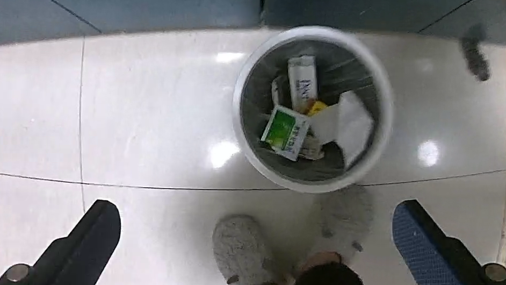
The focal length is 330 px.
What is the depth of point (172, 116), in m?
0.71
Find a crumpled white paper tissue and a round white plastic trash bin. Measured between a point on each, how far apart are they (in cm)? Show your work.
Crumpled white paper tissue: pixel (346, 125), depth ≈ 51.0 cm
Round white plastic trash bin: pixel (381, 138), depth ≈ 47.1 cm
Difference in the image plane ≈ 4.9 cm
Depth difference = 51.0 − 47.1 = 3.9 cm
Total distance = √(difference in the image plane² + depth difference²) = √(4.9² + 3.9²) = 6.3 cm
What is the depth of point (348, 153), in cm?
50.0
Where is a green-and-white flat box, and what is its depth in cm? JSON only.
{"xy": [284, 129], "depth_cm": 57.6}
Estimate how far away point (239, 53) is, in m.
0.72
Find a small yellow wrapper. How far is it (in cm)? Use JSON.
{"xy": [315, 107], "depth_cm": 57.6}
